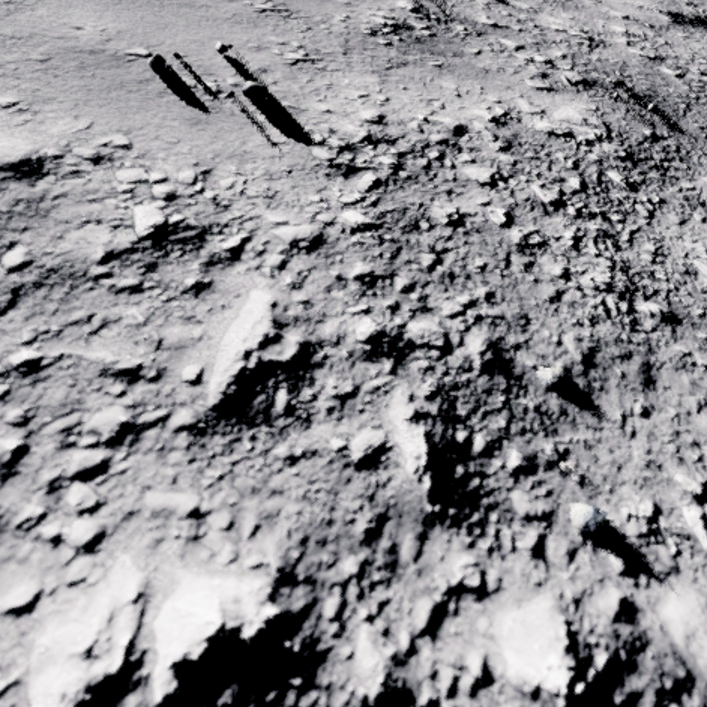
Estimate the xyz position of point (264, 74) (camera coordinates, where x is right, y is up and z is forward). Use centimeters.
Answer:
(-21, 67, 111)

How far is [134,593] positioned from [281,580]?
124 millimetres

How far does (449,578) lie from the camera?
481mm

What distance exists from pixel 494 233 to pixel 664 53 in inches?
80.3

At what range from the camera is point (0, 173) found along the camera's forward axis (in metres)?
0.70

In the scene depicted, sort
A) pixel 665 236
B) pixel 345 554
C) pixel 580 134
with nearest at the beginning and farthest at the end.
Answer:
pixel 345 554
pixel 665 236
pixel 580 134

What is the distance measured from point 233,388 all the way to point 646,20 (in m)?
3.25

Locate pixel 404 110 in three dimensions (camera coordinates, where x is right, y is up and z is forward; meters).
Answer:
(0.12, 0.60, 1.14)

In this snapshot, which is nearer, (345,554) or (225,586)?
(225,586)

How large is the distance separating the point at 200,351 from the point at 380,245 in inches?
14.0

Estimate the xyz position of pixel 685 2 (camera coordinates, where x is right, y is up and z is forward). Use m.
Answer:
(2.18, 2.32, 3.05)

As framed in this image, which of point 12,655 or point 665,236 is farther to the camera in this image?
point 665,236

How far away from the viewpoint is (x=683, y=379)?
0.74 meters

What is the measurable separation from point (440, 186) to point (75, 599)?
2.83 ft

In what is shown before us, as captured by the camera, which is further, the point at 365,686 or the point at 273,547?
the point at 273,547

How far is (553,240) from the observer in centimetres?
91

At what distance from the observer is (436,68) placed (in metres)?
1.38

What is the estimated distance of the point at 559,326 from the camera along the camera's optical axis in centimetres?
75

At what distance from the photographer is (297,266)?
2.33 feet

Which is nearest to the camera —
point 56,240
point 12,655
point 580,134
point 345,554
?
point 12,655

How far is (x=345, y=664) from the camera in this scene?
0.42 metres

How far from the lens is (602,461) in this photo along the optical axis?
0.61m

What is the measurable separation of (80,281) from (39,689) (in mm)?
432
